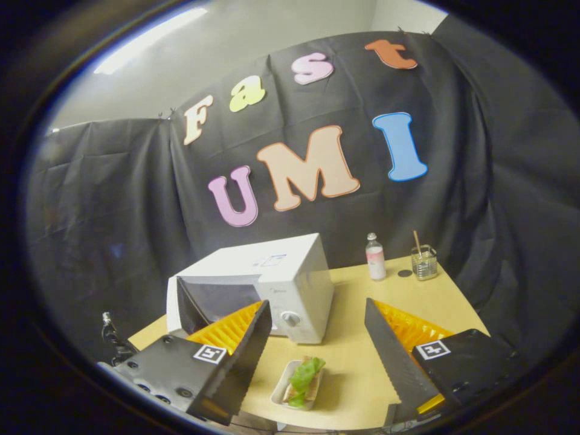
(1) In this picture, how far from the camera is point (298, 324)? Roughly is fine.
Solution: 14 inches
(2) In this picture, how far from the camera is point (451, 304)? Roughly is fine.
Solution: 13 inches
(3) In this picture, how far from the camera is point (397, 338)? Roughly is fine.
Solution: 3 inches
